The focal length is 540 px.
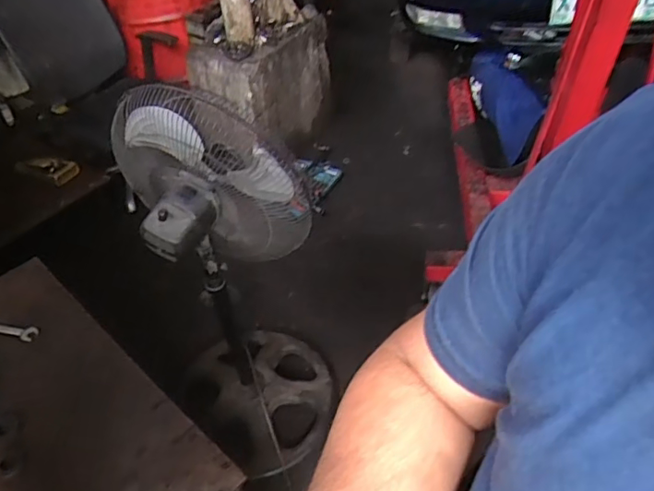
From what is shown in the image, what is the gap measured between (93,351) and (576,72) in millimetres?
1551

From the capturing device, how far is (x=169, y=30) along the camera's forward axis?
254.6cm

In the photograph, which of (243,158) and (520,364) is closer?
(520,364)

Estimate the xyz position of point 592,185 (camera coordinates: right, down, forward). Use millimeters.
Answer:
(123, -28, 257)

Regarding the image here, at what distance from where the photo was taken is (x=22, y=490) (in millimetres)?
704

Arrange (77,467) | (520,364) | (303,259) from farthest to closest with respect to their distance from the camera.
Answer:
(303,259) → (77,467) → (520,364)

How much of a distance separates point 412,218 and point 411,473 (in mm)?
1928

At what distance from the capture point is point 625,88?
7.182 feet

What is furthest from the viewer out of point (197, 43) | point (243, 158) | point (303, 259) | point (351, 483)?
point (197, 43)

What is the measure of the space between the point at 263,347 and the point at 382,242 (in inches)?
27.78

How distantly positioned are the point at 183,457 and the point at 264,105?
1946mm

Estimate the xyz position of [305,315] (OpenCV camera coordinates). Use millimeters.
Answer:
(-81, 263, 2061)

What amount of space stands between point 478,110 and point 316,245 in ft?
3.47

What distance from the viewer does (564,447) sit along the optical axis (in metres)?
0.24

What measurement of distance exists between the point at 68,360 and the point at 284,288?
4.210ft

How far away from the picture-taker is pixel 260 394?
1563 mm

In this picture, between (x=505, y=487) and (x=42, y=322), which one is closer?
(x=505, y=487)

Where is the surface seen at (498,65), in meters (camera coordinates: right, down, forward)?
(0.816, -0.855, 2.619)

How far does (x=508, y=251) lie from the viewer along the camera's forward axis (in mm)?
308

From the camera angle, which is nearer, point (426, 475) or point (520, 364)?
point (520, 364)

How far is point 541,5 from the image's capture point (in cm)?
242.7

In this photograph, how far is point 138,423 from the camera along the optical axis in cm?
76.6

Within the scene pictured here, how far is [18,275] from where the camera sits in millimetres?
972
